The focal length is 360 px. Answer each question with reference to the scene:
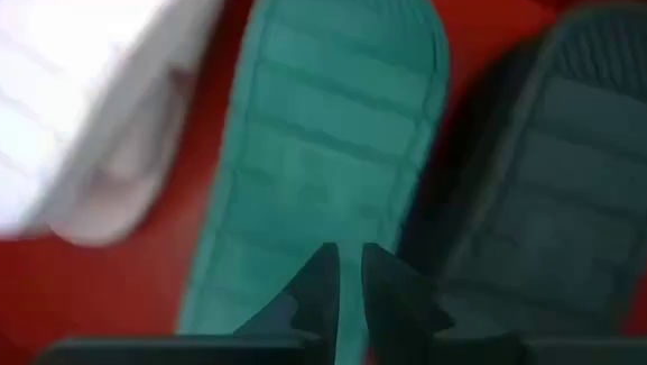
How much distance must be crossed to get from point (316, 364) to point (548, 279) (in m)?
0.153

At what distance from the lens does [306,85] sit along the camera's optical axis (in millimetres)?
167

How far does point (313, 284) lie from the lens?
0.075 metres

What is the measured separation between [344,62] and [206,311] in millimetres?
128

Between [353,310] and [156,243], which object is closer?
[353,310]

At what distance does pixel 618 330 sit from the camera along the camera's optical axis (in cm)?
15.4

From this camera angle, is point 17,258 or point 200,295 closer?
point 200,295

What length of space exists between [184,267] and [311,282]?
0.204 m

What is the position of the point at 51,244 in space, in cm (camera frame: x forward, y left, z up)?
(26.1, 20.0, -4.5)

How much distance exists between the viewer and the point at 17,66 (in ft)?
0.496

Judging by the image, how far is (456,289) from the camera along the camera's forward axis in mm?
158

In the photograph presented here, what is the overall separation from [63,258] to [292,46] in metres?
0.230

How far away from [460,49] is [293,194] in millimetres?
162

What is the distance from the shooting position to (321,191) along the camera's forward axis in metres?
0.161

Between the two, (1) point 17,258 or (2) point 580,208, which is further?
(1) point 17,258

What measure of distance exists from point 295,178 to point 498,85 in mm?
110

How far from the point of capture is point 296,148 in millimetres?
163

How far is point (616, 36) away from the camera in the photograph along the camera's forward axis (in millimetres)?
150

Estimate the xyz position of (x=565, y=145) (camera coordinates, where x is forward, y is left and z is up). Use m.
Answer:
(0.153, -0.102, 0.016)

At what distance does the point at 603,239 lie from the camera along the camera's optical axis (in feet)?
0.502

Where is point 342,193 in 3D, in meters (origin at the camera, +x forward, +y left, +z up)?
(0.162, -0.008, -0.005)
